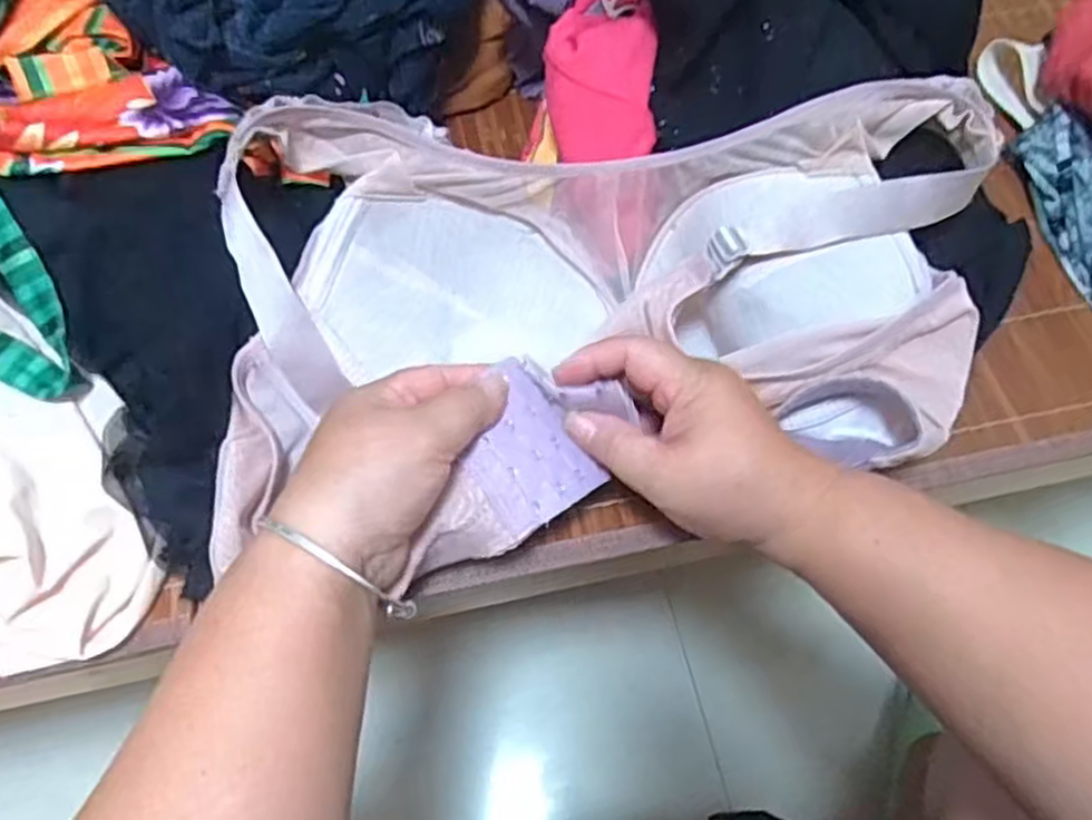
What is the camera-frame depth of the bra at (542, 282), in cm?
39.8
